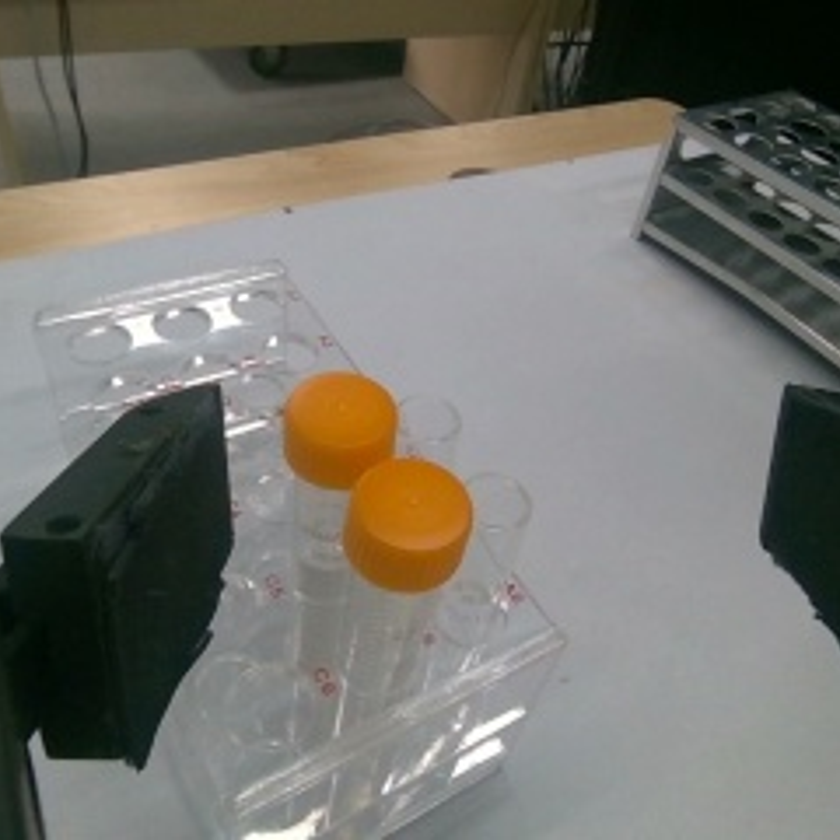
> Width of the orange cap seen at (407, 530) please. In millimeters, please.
20mm, roughly.
